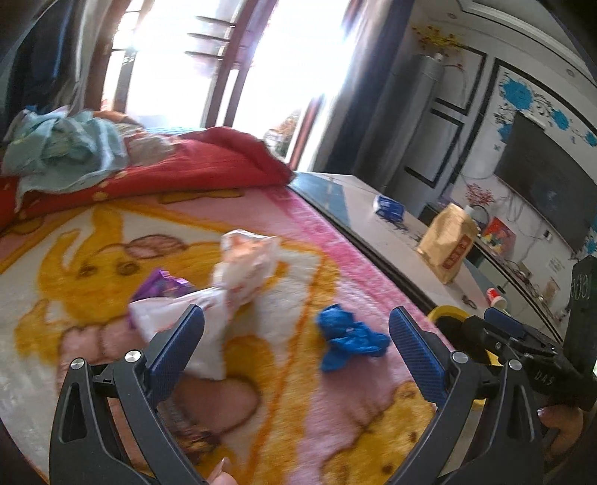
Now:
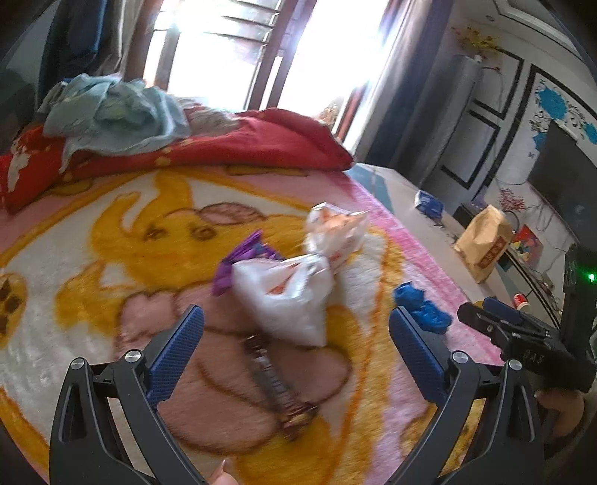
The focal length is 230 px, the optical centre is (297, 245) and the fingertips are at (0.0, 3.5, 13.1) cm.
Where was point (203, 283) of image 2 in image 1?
[122, 317]
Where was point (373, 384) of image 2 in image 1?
[286, 416]
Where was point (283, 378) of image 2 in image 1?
[183, 408]
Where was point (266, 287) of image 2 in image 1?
[159, 324]
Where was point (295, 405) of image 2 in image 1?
[194, 433]
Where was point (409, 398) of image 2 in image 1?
[332, 429]
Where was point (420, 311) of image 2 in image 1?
[343, 337]
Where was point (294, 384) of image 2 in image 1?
[193, 414]
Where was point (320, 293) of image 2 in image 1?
[213, 328]
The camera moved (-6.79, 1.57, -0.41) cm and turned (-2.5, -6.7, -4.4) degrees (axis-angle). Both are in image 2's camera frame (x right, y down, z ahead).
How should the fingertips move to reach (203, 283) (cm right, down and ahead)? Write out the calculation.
In image 1: (122, 317)
Lens distortion: too large to triangulate
Depth by eye ≈ 18.9 cm
Right of the camera ≈ -8.3 cm
Down from the camera ≈ 3.3 cm
Offset = (right, down, depth) - fingertips = (-8.3, 3.3, 18.9) - (0.0, 3.5, 13.1) = (-8.3, -0.2, 5.8) cm
If I closed now, would that point be between the fingertips? no
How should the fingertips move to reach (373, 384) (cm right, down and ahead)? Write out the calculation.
In image 1: (286, 416)
Lens distortion: too large to triangulate
Depth by eye ≈ 16.4 cm
Right of the camera ≈ 6.6 cm
Down from the camera ≈ 12.0 cm
Offset = (right, down, depth) - fingertips = (6.6, 12.0, 16.4) - (0.0, 3.5, 13.1) = (6.6, 8.5, 3.3) cm
If I closed now, would that point be between the fingertips? no
